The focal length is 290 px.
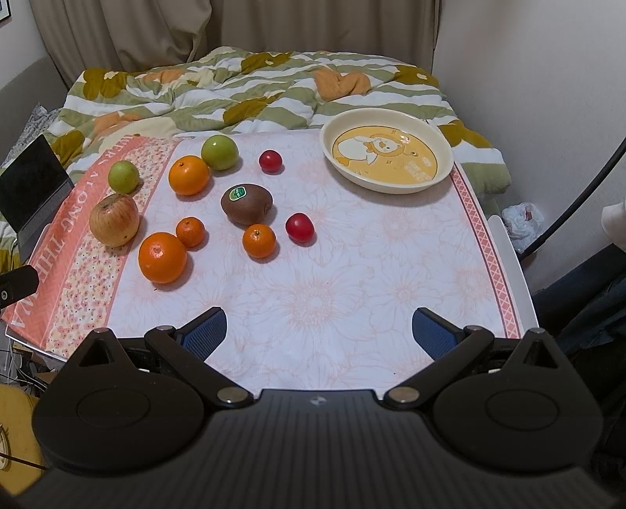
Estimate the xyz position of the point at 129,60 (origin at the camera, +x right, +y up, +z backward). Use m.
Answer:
(-0.980, 0.954, -1.062)

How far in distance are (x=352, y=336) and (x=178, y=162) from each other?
1.032 ft

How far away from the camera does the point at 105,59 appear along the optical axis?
3.378ft

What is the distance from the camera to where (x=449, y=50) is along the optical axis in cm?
101.4

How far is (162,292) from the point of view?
0.299 m

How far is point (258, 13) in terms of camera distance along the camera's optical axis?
1103mm

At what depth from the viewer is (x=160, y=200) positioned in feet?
1.253

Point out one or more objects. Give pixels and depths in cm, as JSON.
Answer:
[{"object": "kiwi", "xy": [247, 204], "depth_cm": 32.5}, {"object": "floral tablecloth", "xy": [352, 274], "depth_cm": 31.7}, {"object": "big apple", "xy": [114, 220], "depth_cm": 29.6}, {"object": "cream dish", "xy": [442, 155], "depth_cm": 41.1}]

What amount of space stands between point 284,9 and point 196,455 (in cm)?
159.5

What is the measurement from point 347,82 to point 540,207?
76.6 centimetres

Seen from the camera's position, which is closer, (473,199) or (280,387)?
(280,387)

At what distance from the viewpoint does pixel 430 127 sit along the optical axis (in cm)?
43.3

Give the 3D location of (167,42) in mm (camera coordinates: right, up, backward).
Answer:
(-756, 1010, -1065)

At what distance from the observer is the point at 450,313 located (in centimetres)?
28.7

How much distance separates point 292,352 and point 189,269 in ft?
0.511

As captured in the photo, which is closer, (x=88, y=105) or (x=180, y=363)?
(x=180, y=363)

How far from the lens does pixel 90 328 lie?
26.3 cm

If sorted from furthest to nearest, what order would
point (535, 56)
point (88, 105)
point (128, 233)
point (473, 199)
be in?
point (88, 105), point (535, 56), point (473, 199), point (128, 233)
